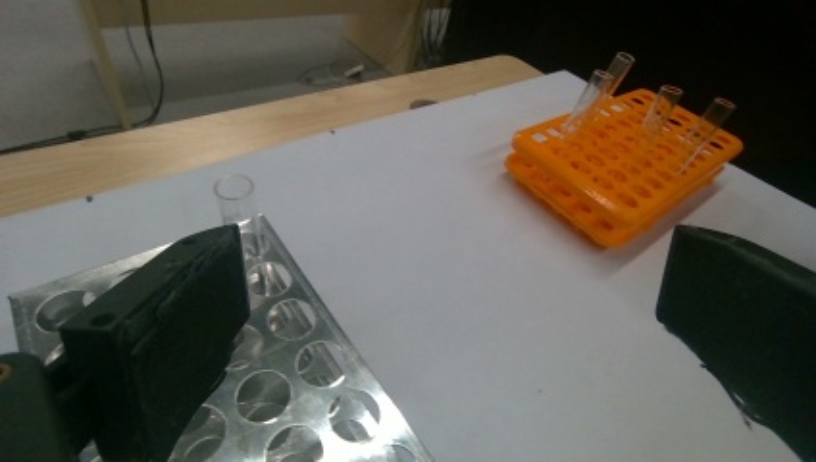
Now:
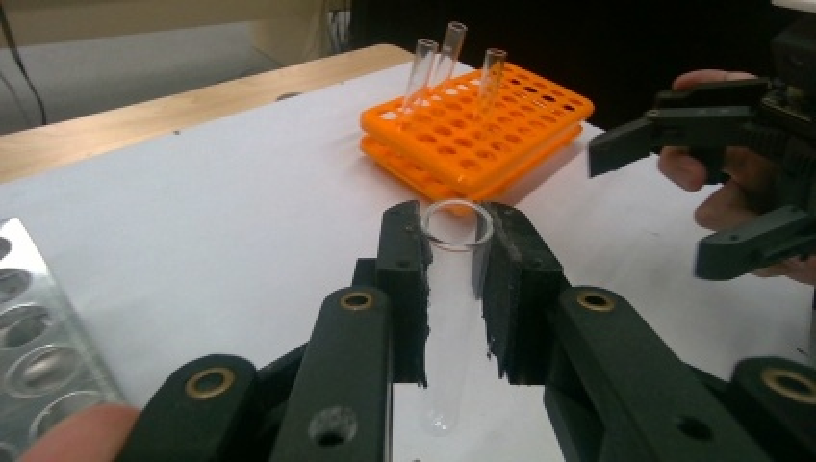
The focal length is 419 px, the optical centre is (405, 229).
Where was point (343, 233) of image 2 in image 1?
[493, 252]
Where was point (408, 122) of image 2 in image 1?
[561, 147]
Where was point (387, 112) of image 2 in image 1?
[536, 134]
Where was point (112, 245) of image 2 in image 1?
[291, 237]
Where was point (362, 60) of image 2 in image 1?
[486, 71]
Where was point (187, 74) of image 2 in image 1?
[282, 59]
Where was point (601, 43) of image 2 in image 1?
[724, 68]
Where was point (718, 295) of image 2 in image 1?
out of view
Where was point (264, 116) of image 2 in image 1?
[407, 123]
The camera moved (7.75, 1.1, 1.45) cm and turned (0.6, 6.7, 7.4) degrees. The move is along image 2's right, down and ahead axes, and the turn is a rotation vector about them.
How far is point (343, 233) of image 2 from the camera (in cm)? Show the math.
Same point in image 1: (493, 252)
Lens distortion: small
Corrected for the turn = (493, 252) rotated by (-0.6, -6.7, -7.4) degrees = (445, 248)
Shift in x = 445 - 343 = 102 px
Pixels from centre = 445 - 405 = 40 px
Depth = (focal length * move right - pixels from centre * move ahead) / shift = (419 * 7.75 - 40 * 1.45) / 102 = (3247.25 - 58) / 102 = 3189.25 / 102 = 31.3 cm
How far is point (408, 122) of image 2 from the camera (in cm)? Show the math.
Same point in image 1: (561, 147)
Lens distortion: small
Corrected for the turn = (561, 147) rotated by (-0.6, -6.7, -7.4) degrees = (496, 139)
Shift in x = 496 - 408 = 88 px
Pixels from centre = 496 - 405 = 91 px
Depth = (focal length * move right - pixels from centre * move ahead) / shift = (419 * 7.75 - 91 * 1.45) / 88 = (3247.25 - 131.95) / 88 = 3115.3 / 88 = 35.4 cm
